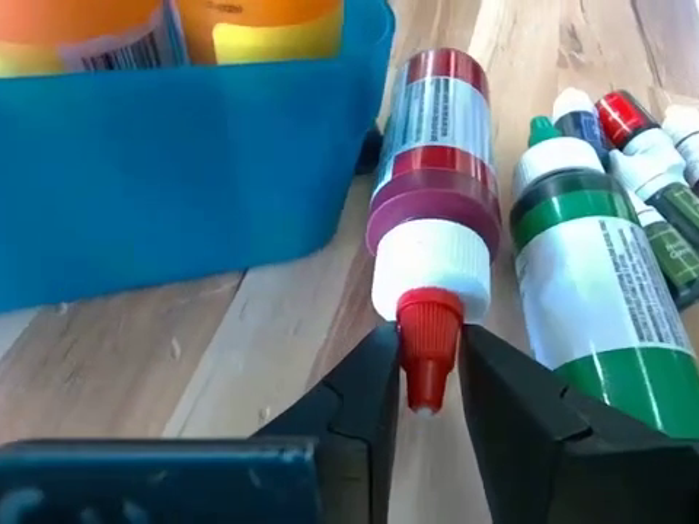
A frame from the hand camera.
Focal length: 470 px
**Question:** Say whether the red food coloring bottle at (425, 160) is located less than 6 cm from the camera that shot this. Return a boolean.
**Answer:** false

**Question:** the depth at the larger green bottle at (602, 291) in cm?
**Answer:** It's 11.1 cm away.

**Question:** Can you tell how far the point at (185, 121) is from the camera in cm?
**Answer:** 9.9 cm or so.

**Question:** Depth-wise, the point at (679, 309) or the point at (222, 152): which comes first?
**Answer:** That would be the point at (222, 152).

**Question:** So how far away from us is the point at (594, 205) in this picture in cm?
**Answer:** Depth: 12.6 cm.

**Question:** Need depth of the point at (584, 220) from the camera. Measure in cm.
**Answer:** The point at (584, 220) sits about 12.4 cm away.

